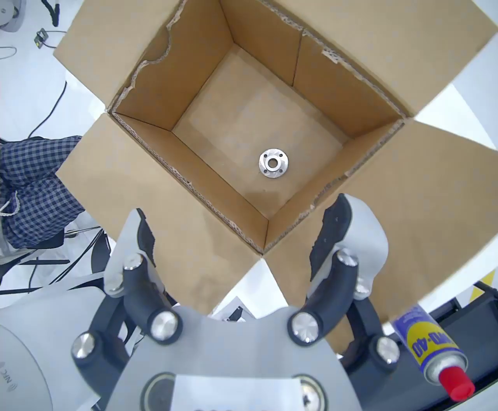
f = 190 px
The small silver metal flange hub located at x=274, y=162: how wide? Answer: around 5.8 cm
